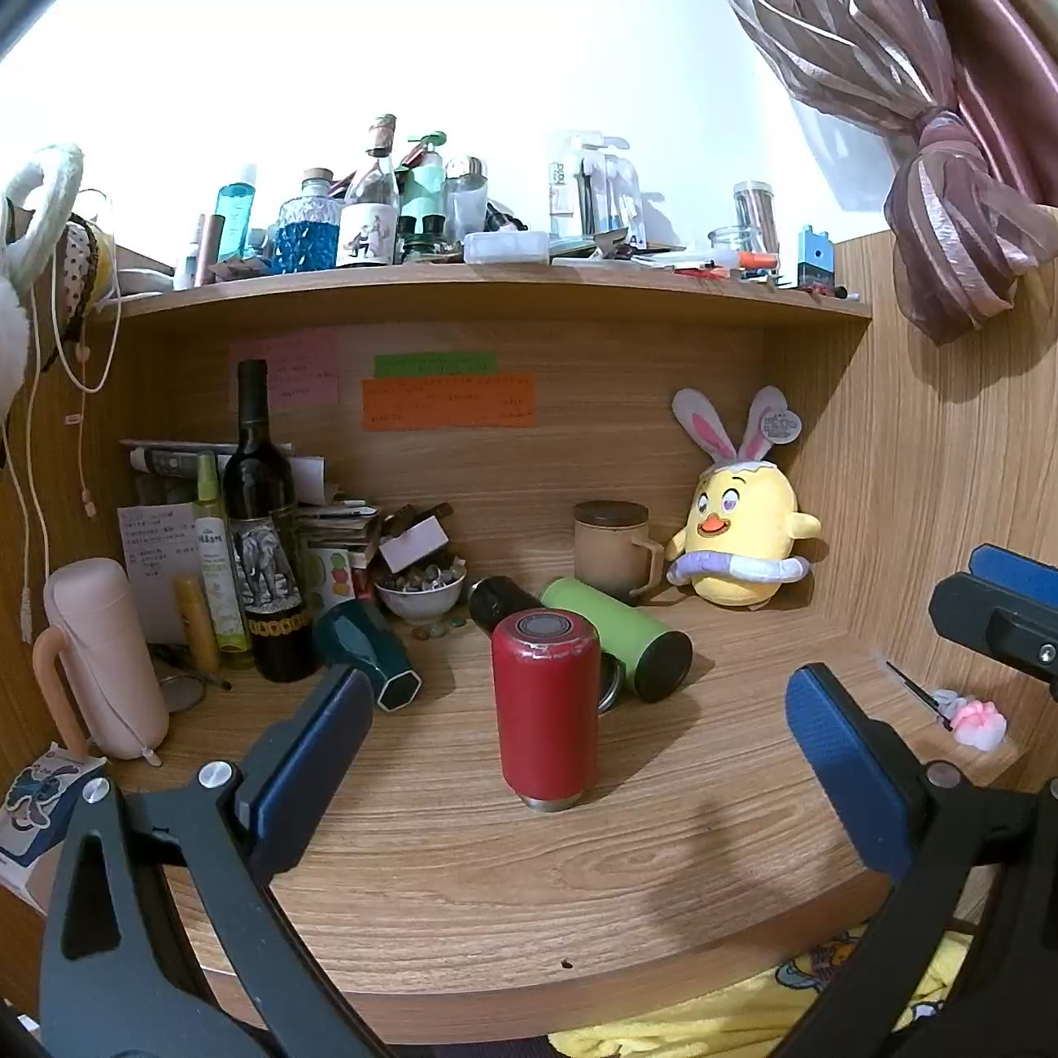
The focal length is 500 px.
If the red cup were mistakenly moved to exactly where the yellow plush chick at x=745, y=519 is, would it shift to the right or left? Return JSON.
Answer:
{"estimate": "right"}
After the wrist spins the camera 180 degrees about its viewing axis, where does the yellow plush chick appear, right or left? Return JSON.
Answer:
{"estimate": "left"}
If depth is the z coordinate along the optical axis, pointing away from the lens, is the depth of the wine bottle at x=256, y=475 lower than that of the tan mug? Return JSON.
Answer:
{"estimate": "yes"}
A tight bounding box around the tan mug must grow to also include the wine bottle at x=256, y=475. Which side edge has to be pushed outward, the right or left one? Return JSON.
Answer:
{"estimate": "left"}
Facing the camera, which way do I nudge the wine bottle at x=256, y=475 so it gets nearer the tan mug, my right or left? Return JSON.
Answer:
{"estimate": "left"}
